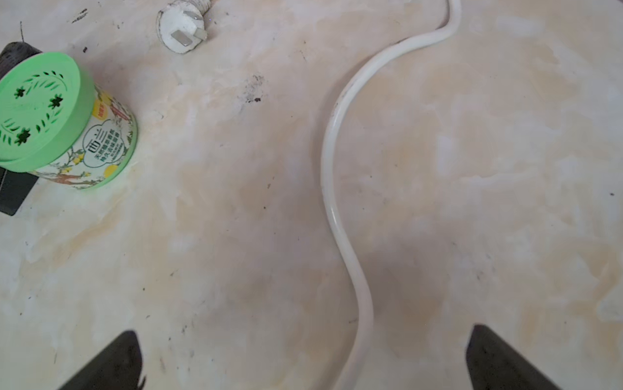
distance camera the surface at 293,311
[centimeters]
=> It's 16.9 centimeters away.
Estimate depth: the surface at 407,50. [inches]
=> It's about 7.5 inches away.
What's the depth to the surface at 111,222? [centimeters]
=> Maybe 20.4 centimeters.
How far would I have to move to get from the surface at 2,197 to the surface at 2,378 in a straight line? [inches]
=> My estimate is 4.0 inches.
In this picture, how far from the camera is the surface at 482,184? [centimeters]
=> Looks like 16.9 centimeters.
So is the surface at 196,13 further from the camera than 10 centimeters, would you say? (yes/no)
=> yes
